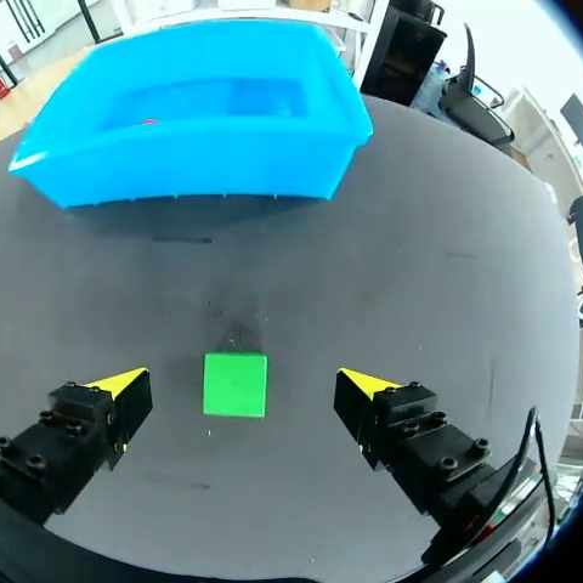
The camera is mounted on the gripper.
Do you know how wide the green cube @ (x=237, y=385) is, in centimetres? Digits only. 2.8
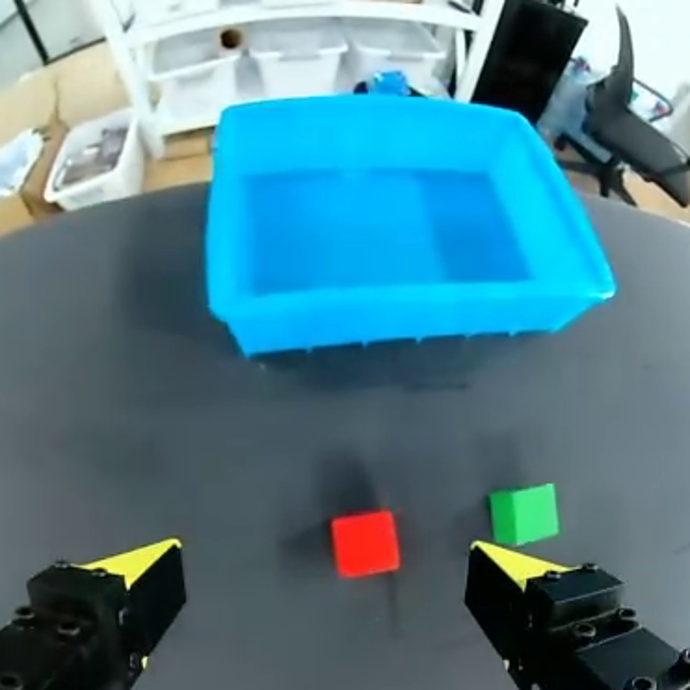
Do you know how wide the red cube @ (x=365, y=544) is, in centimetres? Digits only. 3.2
